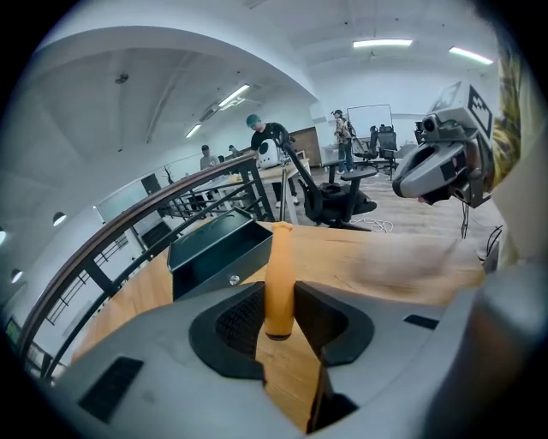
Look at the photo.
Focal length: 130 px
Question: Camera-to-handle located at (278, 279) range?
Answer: 9.9 centimetres

